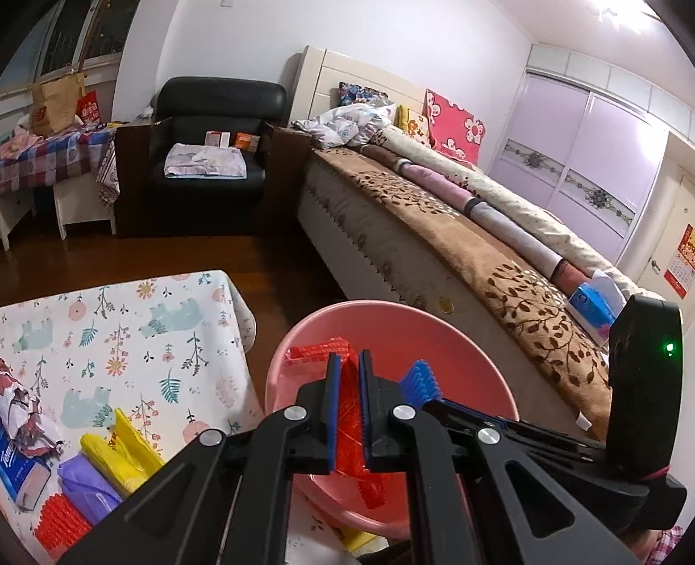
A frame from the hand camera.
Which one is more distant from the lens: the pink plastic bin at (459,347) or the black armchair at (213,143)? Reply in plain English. Comparing how far the pink plastic bin at (459,347) and the black armchair at (213,143) are from the camera, the farther is the black armchair.
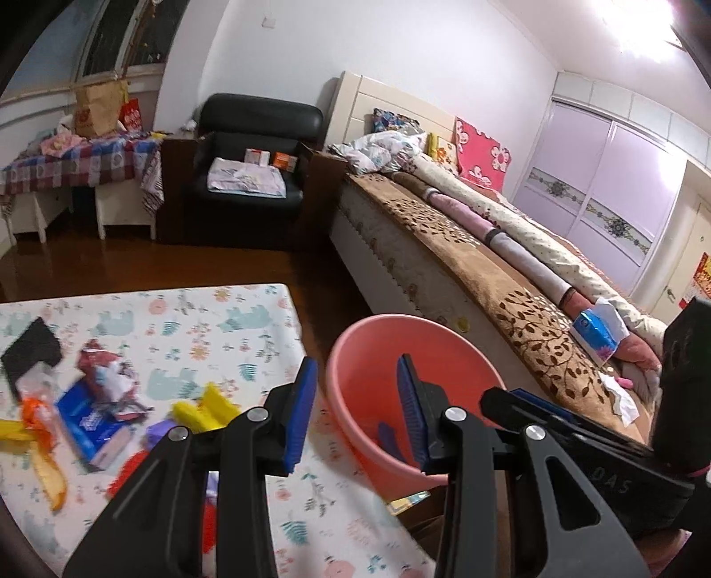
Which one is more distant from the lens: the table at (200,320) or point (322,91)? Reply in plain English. Comparing how far the table at (200,320) and point (322,91) are from the camera, the farther is point (322,91).
